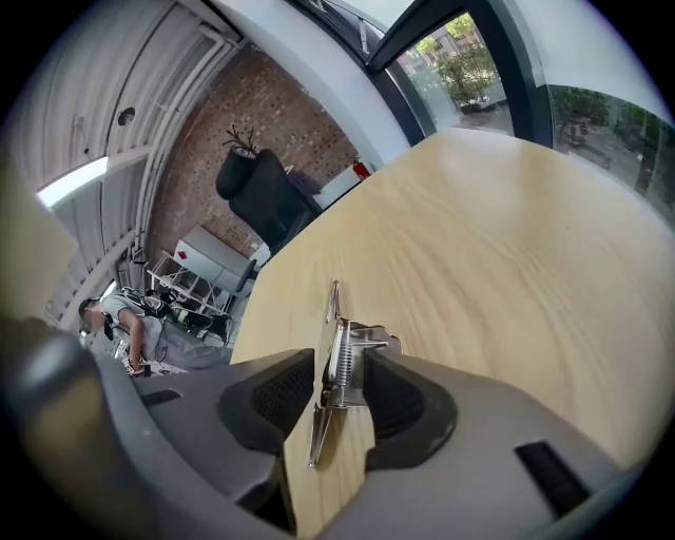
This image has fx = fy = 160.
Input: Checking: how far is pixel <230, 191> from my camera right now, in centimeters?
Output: About 78.7 cm
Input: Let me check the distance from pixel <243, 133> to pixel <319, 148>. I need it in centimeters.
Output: About 107.3 cm
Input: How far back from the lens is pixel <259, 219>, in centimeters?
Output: About 92.8 cm
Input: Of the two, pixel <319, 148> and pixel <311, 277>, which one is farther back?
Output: Pixel <319, 148>
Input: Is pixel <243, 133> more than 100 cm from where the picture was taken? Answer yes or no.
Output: Yes
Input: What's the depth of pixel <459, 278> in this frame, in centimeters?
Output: About 10.1 cm
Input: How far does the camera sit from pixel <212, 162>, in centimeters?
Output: About 171.8 cm
